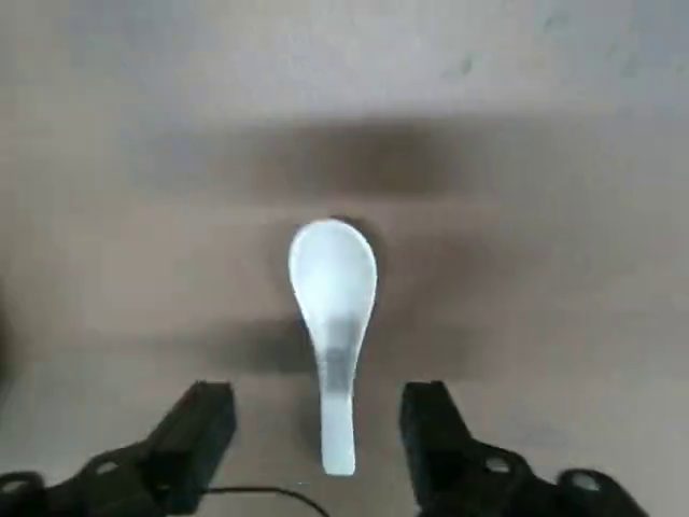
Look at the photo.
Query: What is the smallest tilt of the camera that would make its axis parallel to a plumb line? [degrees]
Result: 21
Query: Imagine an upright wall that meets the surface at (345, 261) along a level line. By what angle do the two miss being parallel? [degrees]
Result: 81
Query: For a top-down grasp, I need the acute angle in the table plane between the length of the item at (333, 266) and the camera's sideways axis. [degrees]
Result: 88
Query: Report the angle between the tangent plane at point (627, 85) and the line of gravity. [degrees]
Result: 90
